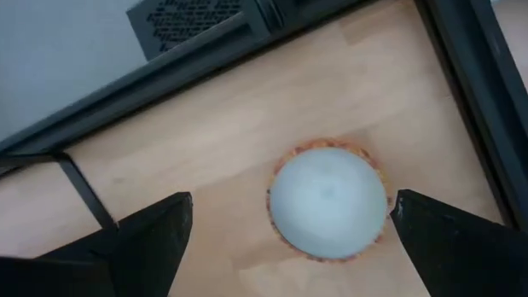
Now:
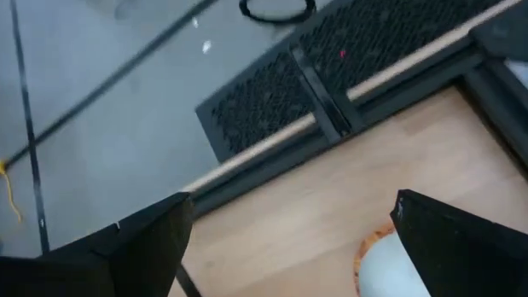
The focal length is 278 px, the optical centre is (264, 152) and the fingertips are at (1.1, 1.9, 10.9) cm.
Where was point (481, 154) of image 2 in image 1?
[419, 72]
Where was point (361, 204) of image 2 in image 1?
[286, 119]
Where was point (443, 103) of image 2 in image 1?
[392, 9]
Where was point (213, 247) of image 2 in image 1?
[121, 163]
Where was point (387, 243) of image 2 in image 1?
[304, 159]
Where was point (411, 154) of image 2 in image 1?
[347, 67]
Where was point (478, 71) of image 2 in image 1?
out of view
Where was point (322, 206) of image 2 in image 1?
[244, 119]
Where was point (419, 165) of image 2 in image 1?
[353, 79]
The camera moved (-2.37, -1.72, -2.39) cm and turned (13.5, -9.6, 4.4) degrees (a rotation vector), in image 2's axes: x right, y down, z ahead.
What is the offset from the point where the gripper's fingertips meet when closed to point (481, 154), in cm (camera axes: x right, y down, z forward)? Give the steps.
In image 1: (419, 72)
Lens distortion: small
Without the rotation = (419, 72) rotated by (-13.5, 9.6, -4.4) degrees = (473, 121)
Disparity in y = 121 - 154 = -33 px
Pixels from centre = 121 - 152 = -31 px
Depth = (focal length * move down - pixels from centre * move ahead) / disparity = (278 * (-1.72) - (-31) * (-2.39)) / (-33) = (-478.16 - 74.09) / (-33) = -552.25 / (-33) = 16.7 cm
Right of the camera ~ 13.2 cm
Down from the camera ~ 0.1 cm
Offset = (right, down, depth) - fingertips = (13.2, 0.1, 16.7) - (1.1, 1.9, 10.9) = (12.1, -1.8, 5.8) cm
Would closing now pinch that exact spot? no
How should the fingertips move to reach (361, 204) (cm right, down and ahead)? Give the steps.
In image 1: (286, 119)
Lens distortion: small
Without the rotation = (286, 119) rotated by (-13.5, 9.6, -4.4) degrees = (334, 181)
Disparity in x = 334 - 361 = -27 px
Pixels from centre = 334 - 264 = 70 px
Depth = (focal length * move right - pixels from centre * move ahead) / disparity = (278 * (-2.37) - 70 * (-2.39)) / (-27) = (-658.86 - (-167.3)) / (-27) = -491.56 / (-27) = 18.2 cm
Right of the camera = (x - centre x) * depth / focal length = (361 - 264) * 18.2 / 278 = 6.4 cm
Down from the camera = (y - centre y) * depth / focal length = (204 - 152) * 18.2 / 278 = 3.4 cm
Offset = (right, down, depth) - fingertips = (6.4, 3.4, 18.2) - (1.1, 1.9, 10.9) = (5.3, 1.5, 7.3) cm
Would closing now pinch that exact spot? no
